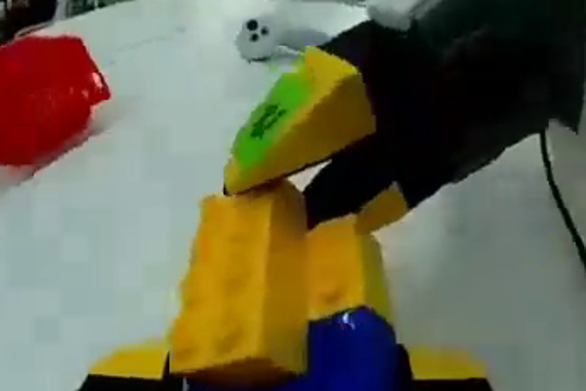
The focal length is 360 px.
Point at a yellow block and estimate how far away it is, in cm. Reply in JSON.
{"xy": [241, 324], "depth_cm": 7.9}
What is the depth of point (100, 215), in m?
0.196
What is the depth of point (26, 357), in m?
0.119
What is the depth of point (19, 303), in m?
0.141
